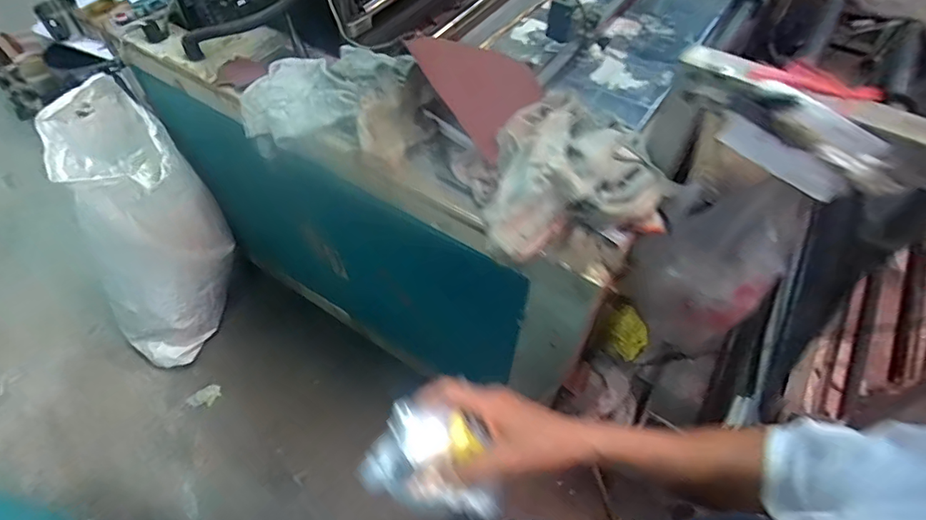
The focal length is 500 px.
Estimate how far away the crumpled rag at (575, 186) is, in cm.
72.3
